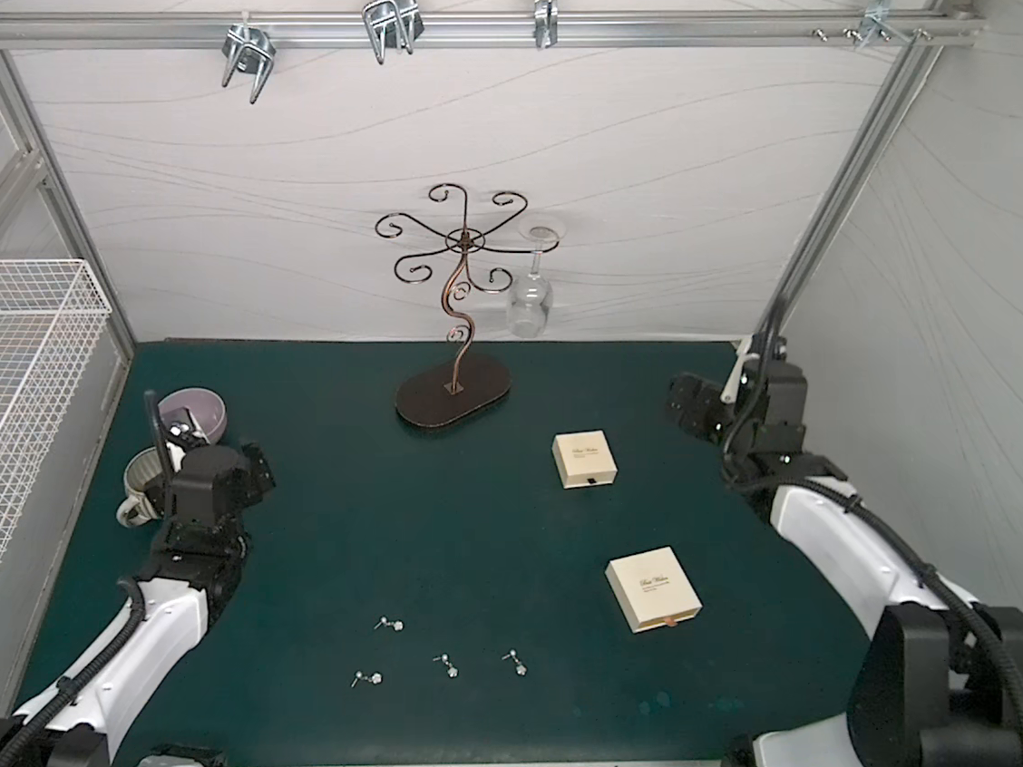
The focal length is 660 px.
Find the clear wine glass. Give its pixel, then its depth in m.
(532, 296), 0.983 m
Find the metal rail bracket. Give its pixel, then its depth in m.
(877, 19), 0.787 m
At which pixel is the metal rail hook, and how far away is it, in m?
(546, 25), 0.807 m
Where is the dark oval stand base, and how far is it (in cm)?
(437, 394), 114.3 cm
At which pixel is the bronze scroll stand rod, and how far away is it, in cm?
(470, 336), 107.3 cm
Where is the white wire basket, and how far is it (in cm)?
(8, 353), 78.3 cm
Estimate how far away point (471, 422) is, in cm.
112.6
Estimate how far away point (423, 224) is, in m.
0.957
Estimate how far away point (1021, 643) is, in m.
0.441
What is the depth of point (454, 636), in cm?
89.9
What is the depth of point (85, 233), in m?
1.057
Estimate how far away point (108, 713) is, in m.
0.457
